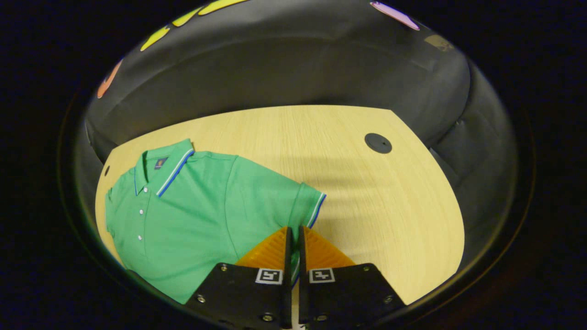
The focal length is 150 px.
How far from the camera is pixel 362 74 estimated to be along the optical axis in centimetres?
24.0

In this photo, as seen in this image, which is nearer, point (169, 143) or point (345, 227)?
point (345, 227)

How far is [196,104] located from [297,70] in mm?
248

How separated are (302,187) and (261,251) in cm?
9.6

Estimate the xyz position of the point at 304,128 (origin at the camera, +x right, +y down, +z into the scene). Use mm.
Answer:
(18, -80, 250)

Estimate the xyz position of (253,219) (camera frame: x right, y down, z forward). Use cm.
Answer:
(-4.5, 6.5, 15.5)

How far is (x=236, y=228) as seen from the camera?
0.485 feet

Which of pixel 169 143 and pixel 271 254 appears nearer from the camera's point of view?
pixel 271 254

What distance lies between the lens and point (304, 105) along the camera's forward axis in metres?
0.320

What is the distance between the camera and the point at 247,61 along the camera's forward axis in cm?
20.3

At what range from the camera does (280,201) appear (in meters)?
0.163

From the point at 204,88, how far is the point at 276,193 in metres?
0.302

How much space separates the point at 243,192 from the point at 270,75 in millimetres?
259

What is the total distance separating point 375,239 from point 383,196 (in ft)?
0.204

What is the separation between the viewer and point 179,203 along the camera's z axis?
0.510 feet

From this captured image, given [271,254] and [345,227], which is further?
[345,227]

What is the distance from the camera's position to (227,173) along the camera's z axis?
7.47 inches

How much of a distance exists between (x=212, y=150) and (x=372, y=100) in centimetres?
38.8

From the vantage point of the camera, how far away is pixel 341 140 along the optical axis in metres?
0.229

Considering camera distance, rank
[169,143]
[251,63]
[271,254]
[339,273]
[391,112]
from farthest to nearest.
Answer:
[391,112]
[169,143]
[251,63]
[271,254]
[339,273]

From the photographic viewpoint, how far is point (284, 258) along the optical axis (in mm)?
89

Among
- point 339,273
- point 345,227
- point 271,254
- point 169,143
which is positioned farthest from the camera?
point 169,143

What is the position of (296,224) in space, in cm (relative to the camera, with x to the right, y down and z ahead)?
(0.3, 6.7, 14.5)
